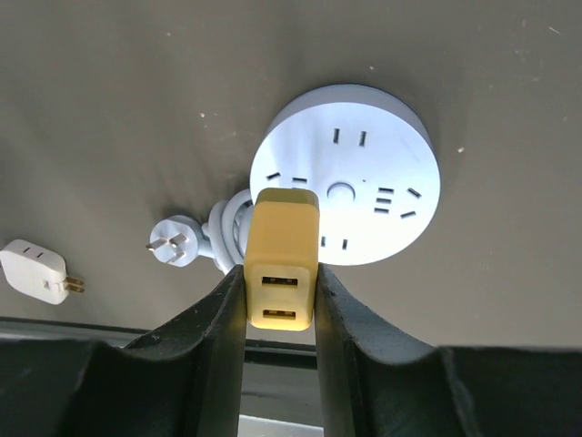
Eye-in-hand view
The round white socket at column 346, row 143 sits 174 mm from the camera.
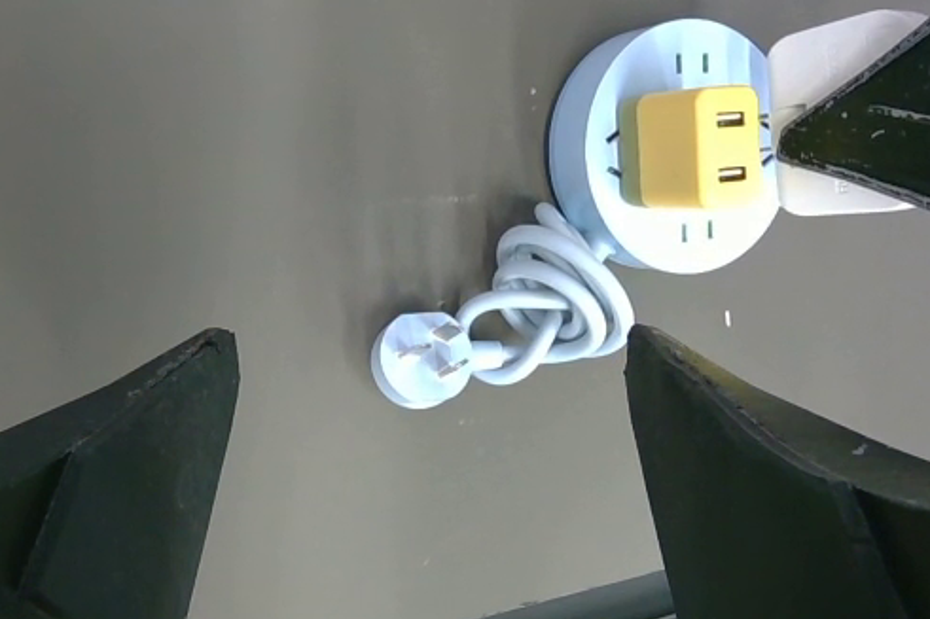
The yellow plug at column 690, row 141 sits 245 mm from the camera.
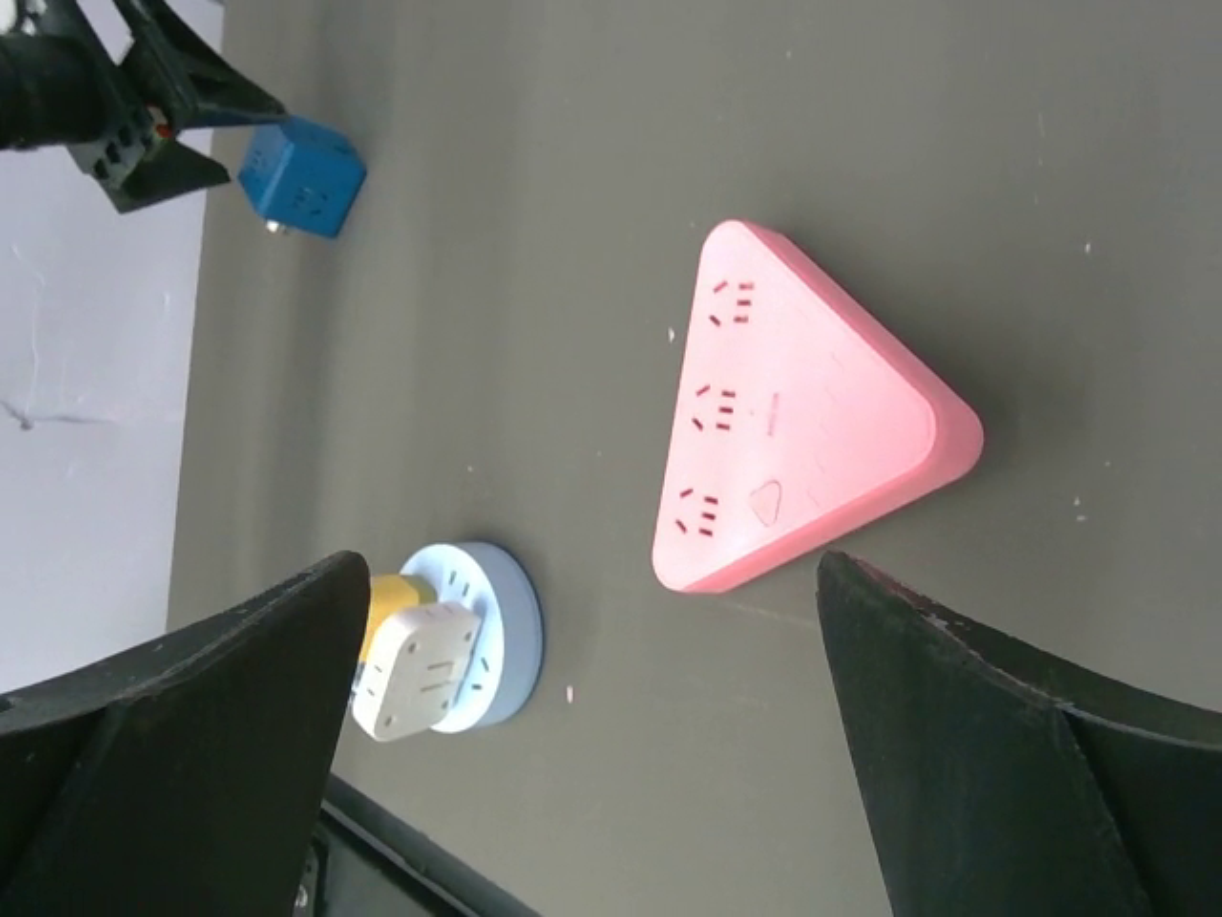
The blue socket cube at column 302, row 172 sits 510 mm from the camera.
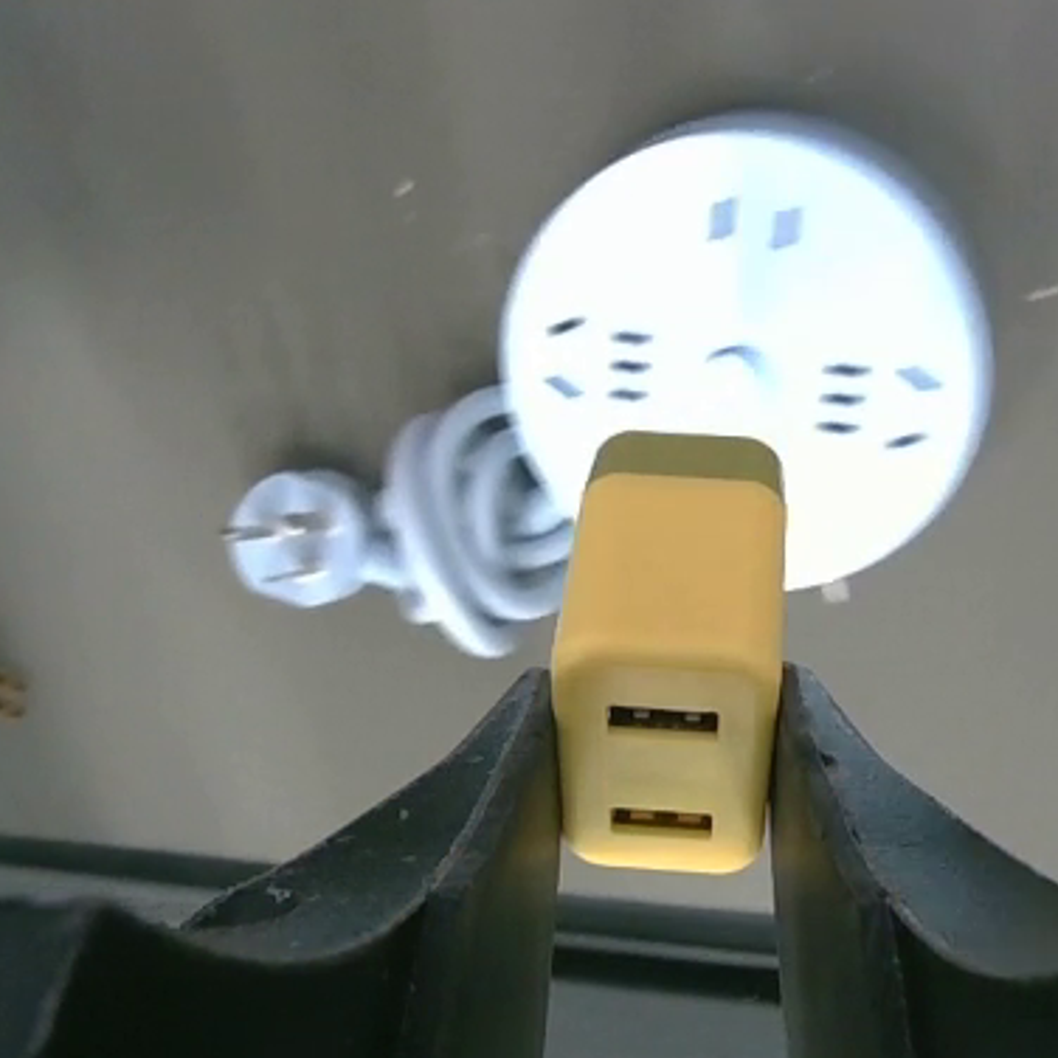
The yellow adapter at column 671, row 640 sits 124 mm from the camera.
